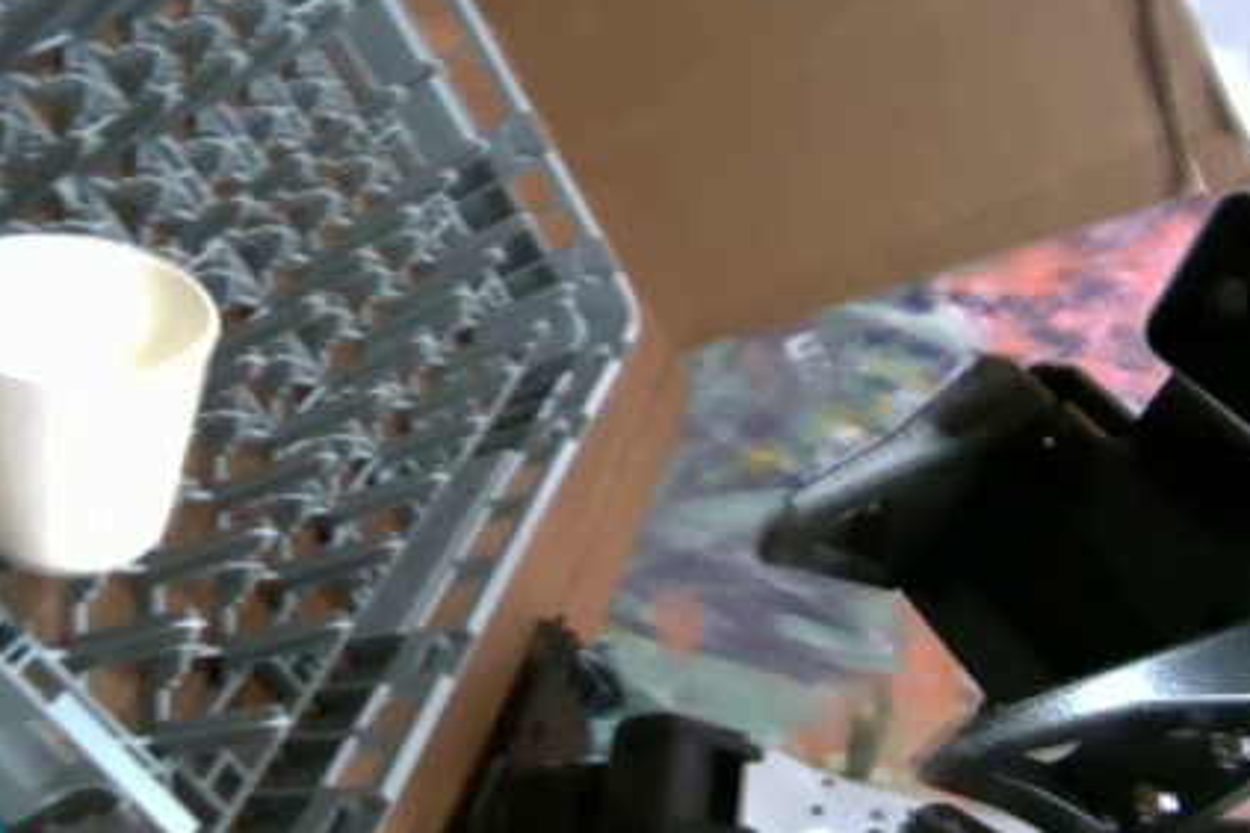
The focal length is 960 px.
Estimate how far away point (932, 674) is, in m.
1.097
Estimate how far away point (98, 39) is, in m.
0.469
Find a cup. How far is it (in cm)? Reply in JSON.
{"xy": [66, 394], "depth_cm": 25.8}
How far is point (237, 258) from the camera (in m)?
0.510
